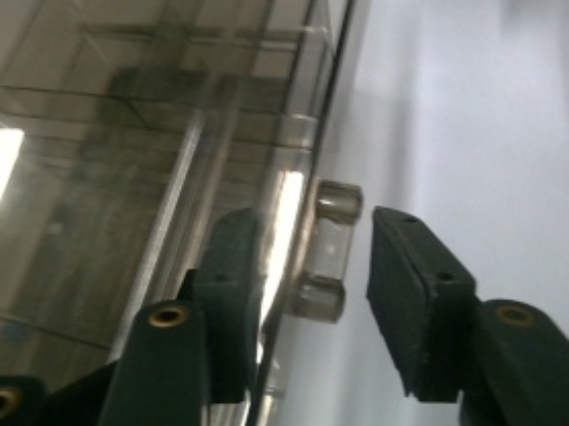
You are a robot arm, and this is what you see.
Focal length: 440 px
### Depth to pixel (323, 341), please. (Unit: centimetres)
It's roughly 18.5 centimetres from the lens.

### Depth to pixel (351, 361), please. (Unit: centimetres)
It's roughly 18.1 centimetres from the lens.

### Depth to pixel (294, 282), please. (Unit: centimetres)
It's roughly 8.7 centimetres from the lens.

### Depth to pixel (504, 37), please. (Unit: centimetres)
It's roughly 23.1 centimetres from the lens.

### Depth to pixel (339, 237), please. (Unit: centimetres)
It's roughly 9.4 centimetres from the lens.

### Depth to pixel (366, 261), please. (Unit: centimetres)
It's roughly 19.6 centimetres from the lens.

